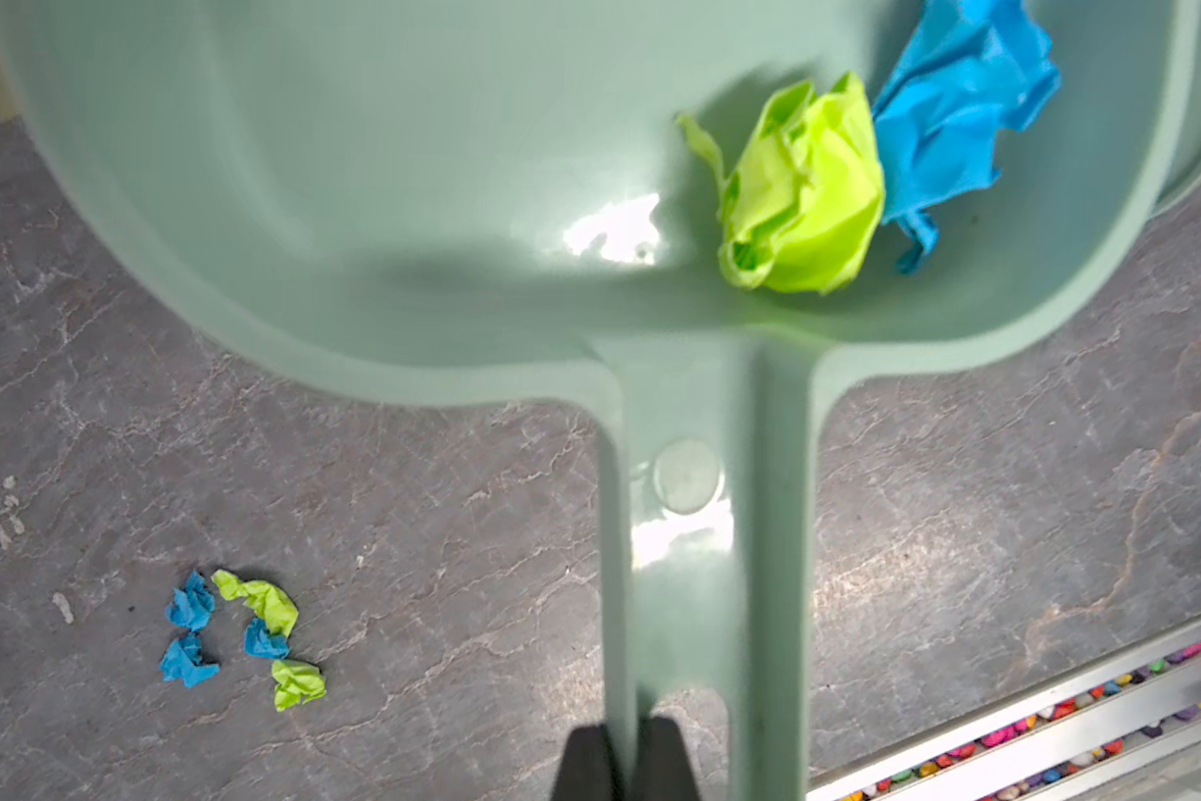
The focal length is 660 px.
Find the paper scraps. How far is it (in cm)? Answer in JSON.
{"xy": [804, 184], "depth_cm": 9.8}
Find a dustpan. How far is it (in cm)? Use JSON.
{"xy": [417, 67], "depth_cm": 9.7}
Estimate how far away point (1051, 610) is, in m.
0.365
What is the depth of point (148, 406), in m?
0.356
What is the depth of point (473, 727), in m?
0.361
